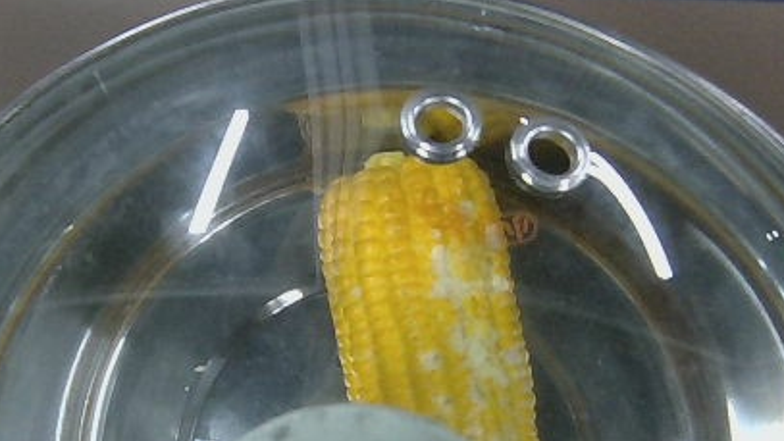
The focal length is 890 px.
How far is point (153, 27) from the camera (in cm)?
19.7
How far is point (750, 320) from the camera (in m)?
0.206
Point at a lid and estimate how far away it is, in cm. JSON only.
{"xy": [459, 208], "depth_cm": 23.4}
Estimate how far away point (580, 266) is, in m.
0.249
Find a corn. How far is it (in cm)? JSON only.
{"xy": [413, 228], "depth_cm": 23.3}
